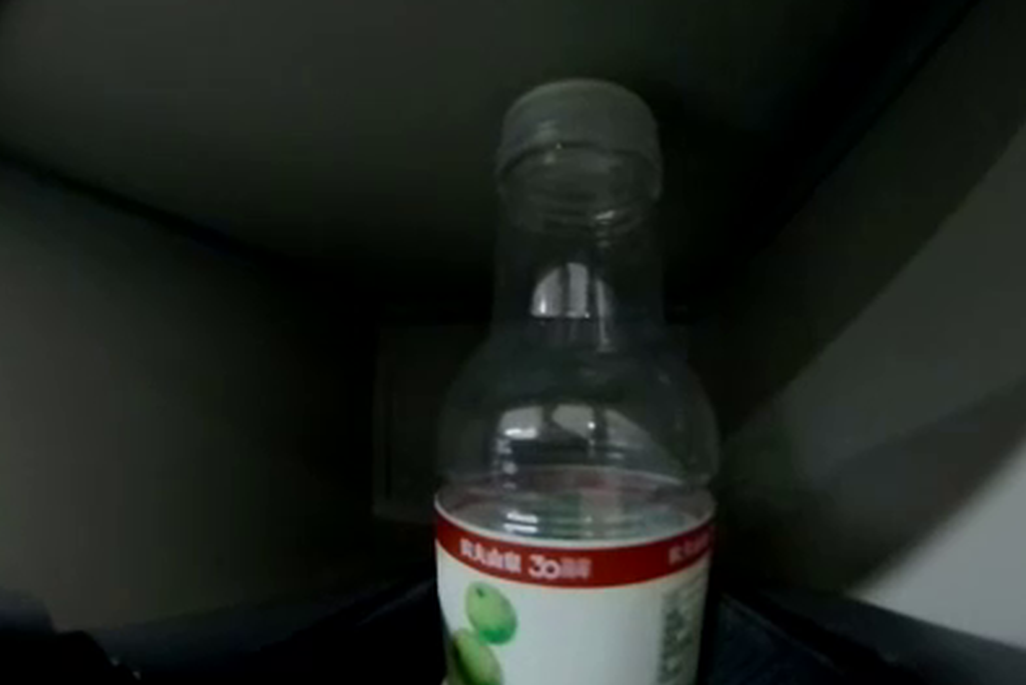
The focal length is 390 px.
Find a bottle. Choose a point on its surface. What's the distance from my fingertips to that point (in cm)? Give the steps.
Where the fingertips would meet: at (544, 567), depth ≈ 10.7 cm
Bottle: at (576, 428), depth ≈ 6.8 cm
Ahead = object depth - fingertip depth = 6.8 - 10.7 = -3.9 cm
Right of the fingertips ≈ 0.8 cm
Down from the fingertips ≈ -4.5 cm
Distance = sqrt(ahead^2 + right^2 + down^2) = sqrt((-3.9)^2 + 0.8^2 + (-4.5)^2) = 6.0 cm
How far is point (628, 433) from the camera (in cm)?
6.9
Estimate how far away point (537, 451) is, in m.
0.068
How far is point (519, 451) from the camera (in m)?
0.068
